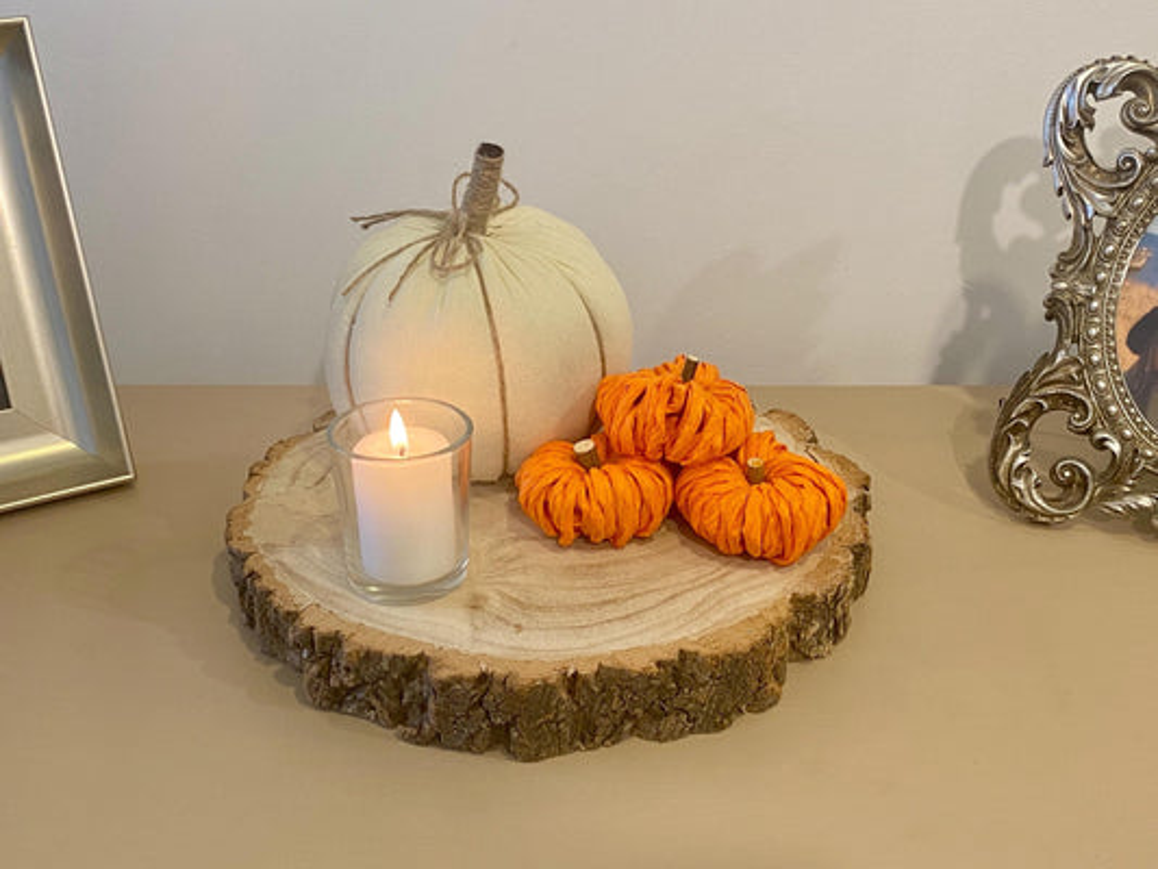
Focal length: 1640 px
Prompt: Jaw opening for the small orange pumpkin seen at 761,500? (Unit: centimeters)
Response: 7.0 cm

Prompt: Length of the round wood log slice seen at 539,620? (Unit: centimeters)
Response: 23.7 cm

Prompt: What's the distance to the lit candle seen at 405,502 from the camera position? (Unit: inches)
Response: 25.6 in

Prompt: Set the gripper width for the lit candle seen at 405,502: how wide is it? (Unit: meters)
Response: 0.038 m

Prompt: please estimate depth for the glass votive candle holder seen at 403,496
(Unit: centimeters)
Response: 64.8 cm

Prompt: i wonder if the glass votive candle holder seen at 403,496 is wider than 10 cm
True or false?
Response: False

